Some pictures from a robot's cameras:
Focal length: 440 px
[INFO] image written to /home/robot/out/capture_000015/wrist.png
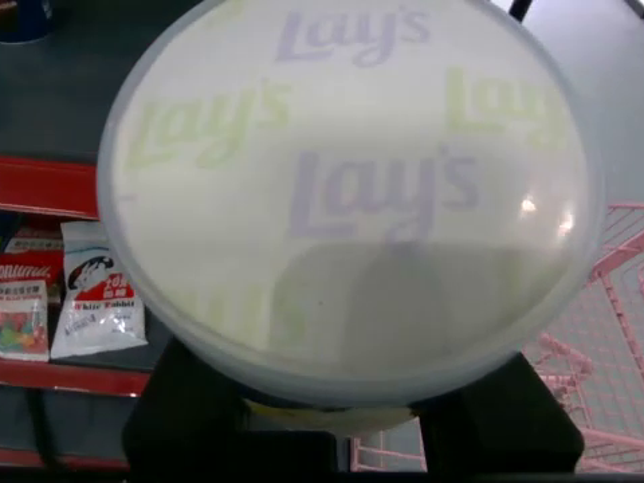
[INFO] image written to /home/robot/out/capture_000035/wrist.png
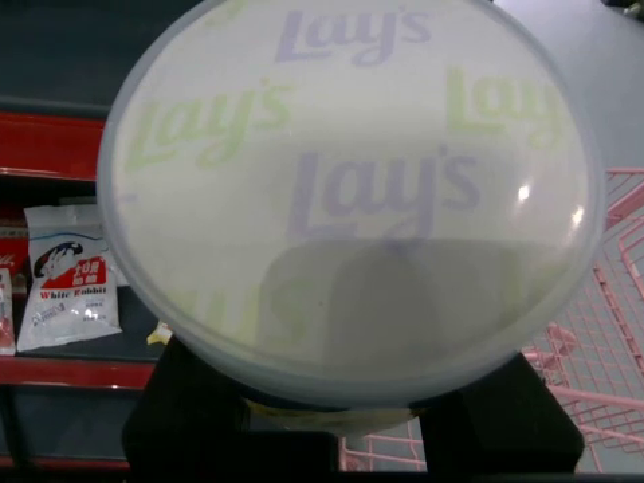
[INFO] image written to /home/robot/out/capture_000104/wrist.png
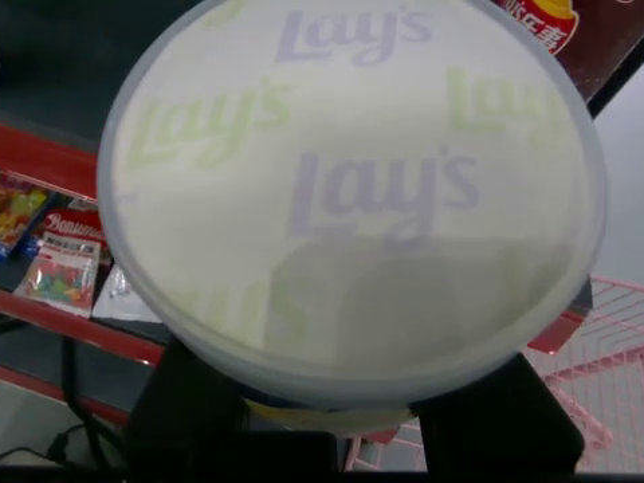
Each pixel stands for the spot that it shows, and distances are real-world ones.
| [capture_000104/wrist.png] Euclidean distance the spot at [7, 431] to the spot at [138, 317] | 24.0in |
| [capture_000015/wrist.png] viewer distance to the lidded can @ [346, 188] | 2.8in |
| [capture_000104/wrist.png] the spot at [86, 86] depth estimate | 14.0in |
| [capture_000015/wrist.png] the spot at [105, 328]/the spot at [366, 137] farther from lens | The spot at [105, 328] |
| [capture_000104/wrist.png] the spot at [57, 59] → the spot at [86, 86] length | 1.9in |
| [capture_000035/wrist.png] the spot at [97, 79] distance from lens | 11.4in |
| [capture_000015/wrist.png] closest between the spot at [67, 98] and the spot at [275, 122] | The spot at [275, 122] |
